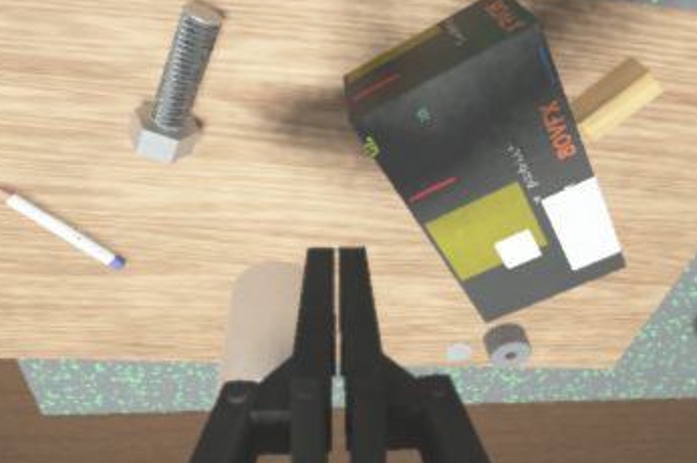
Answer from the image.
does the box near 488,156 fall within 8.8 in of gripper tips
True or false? True
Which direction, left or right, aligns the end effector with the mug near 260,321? Left
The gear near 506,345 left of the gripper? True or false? False
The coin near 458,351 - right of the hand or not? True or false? True
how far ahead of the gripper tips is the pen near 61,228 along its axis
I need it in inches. Approximately 5.6 in
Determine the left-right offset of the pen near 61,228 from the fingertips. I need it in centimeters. Left by 17.7 cm
